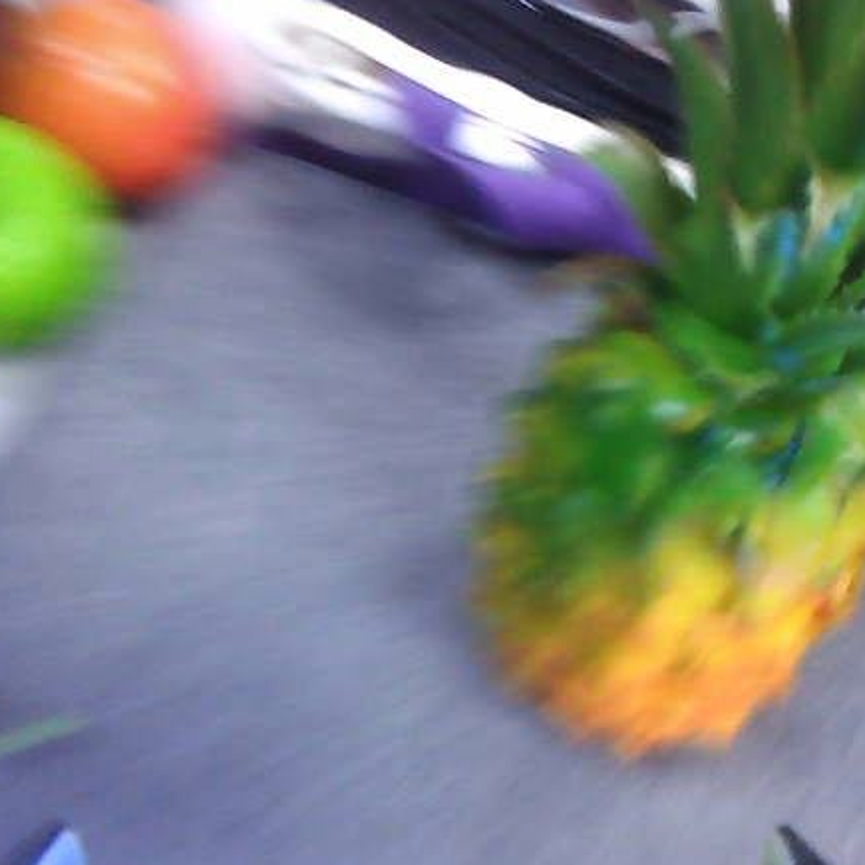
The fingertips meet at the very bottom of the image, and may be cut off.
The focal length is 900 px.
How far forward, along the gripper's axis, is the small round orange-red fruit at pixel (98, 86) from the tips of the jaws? 28.7cm
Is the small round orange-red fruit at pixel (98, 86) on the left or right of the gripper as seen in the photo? left
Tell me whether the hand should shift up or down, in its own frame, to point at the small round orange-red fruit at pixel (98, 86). up
